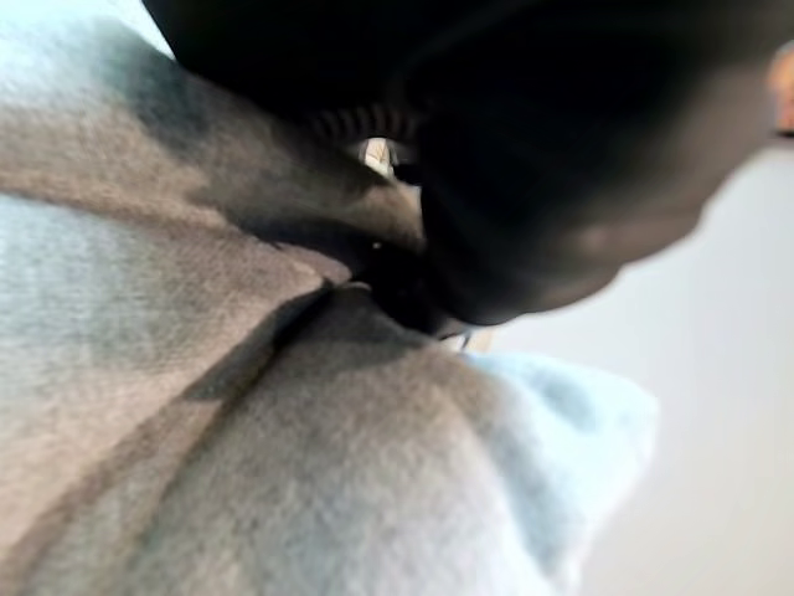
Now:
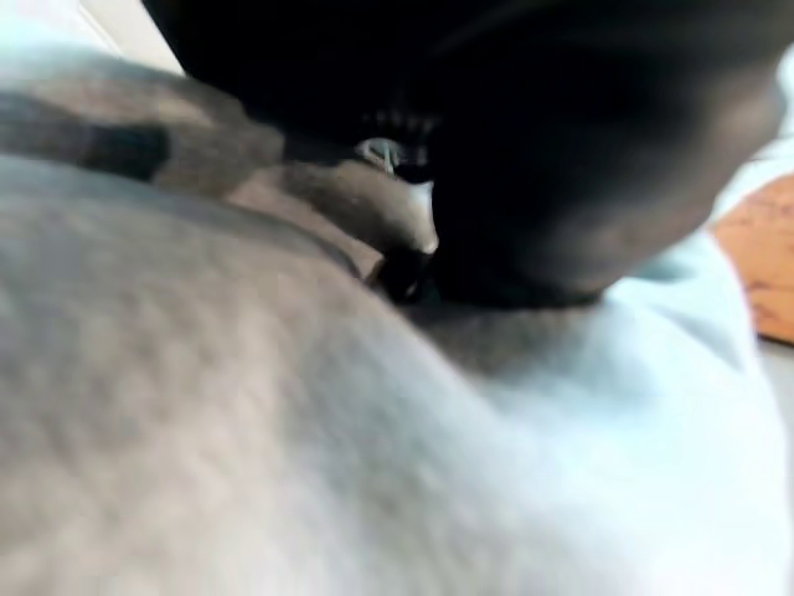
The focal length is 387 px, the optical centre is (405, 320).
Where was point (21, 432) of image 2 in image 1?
out of view
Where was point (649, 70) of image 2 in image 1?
on the gripper
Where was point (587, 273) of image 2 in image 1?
on the gripper
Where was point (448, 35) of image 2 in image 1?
on the gripper
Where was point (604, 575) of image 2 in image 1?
out of view
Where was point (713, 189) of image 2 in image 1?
on the gripper
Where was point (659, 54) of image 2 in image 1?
on the gripper
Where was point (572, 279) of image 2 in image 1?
on the gripper
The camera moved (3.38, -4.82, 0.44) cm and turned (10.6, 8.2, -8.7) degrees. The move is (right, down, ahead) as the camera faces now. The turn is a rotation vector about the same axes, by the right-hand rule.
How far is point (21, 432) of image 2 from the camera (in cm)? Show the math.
Match in image 1: out of view, so can't triangulate
Depth by eye ≈ 3.6 cm
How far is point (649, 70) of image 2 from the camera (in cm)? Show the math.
Match in image 1: it moves with the camera, so can't triangulate
Depth by eye ≈ 4.0 cm
